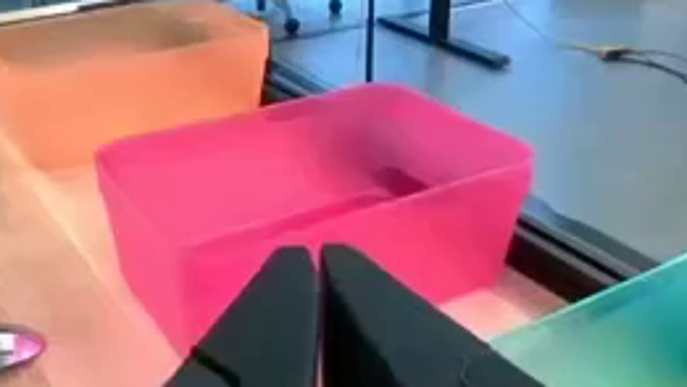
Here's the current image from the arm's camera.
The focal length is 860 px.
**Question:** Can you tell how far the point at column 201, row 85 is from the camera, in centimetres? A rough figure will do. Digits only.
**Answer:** 57

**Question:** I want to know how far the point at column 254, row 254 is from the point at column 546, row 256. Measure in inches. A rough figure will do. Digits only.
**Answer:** 6

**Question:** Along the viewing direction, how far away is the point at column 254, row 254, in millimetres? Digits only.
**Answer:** 340

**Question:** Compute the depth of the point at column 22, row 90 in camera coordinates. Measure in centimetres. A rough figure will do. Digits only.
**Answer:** 51

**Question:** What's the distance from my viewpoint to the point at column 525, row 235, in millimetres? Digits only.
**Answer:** 441

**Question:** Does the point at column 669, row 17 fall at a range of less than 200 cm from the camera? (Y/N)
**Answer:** N

